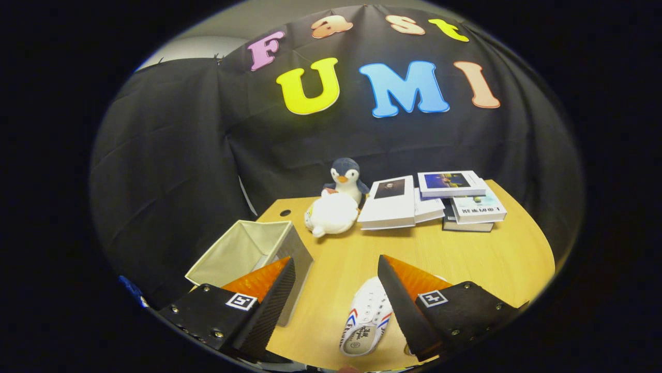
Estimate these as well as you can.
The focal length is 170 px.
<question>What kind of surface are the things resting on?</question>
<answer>They are on a light wood-coloured table.</answer>
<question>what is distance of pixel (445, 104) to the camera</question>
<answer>Approximately 20.4 inches</answer>
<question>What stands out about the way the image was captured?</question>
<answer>Round fisheye view with dark corners</answer>
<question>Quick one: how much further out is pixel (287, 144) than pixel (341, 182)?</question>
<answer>Approximately 9.2 inches</answer>
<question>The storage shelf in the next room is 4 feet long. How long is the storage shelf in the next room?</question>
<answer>The storage shelf in the next room is 4 feet long.</answer>
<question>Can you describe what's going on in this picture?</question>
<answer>A two-fingered gripper with black and orange jaws reaches toward a table holding a white shoe, plush toys, some books and a fabric bin. Behind the table hangs a black cloth with colourful letters on it.</answer>
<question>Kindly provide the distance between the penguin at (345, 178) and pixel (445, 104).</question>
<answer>Approximately 22.8 inches</answer>
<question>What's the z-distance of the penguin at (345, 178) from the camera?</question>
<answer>Approximately 23.1 inches</answer>
